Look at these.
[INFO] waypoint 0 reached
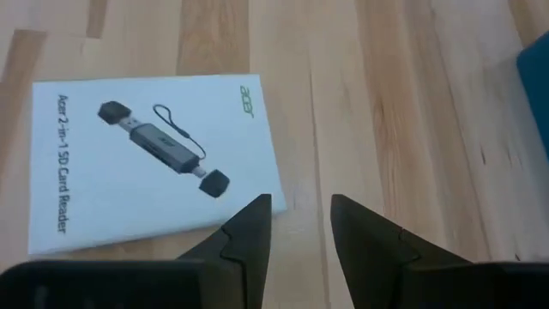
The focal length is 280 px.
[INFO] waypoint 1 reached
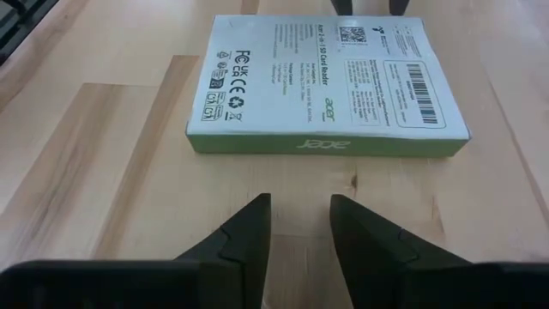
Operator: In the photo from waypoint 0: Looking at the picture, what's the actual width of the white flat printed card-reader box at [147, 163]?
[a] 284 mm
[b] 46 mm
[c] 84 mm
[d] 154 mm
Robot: [c]
